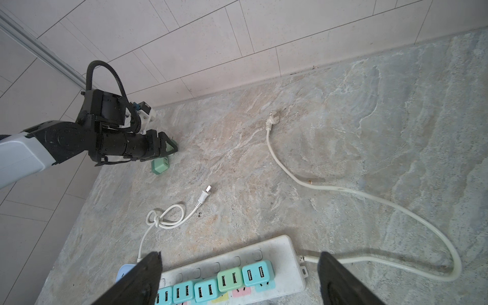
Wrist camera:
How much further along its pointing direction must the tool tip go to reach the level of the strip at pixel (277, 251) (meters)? 0.139
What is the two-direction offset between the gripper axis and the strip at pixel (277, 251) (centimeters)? 6.9 to the right / 17.4 down
